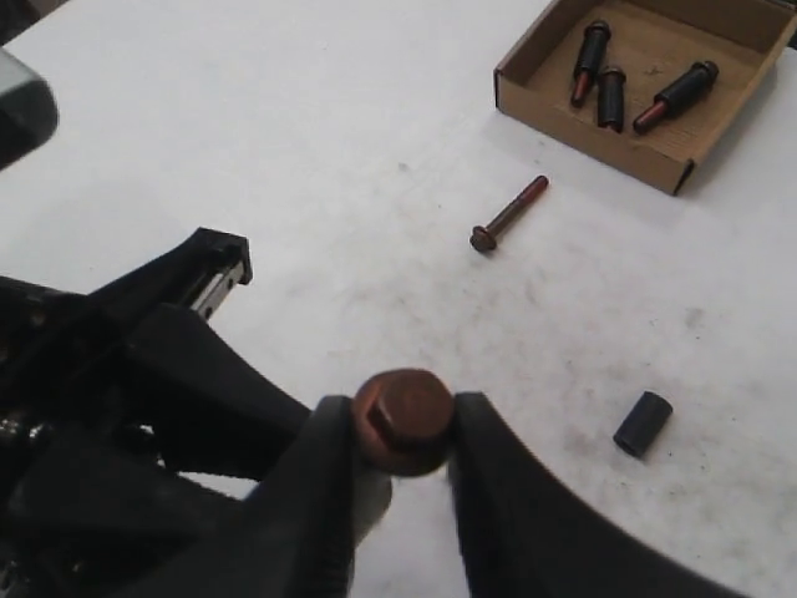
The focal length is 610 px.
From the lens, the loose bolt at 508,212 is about 41.9 cm away.
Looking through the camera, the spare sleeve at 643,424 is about 34.4 cm away.
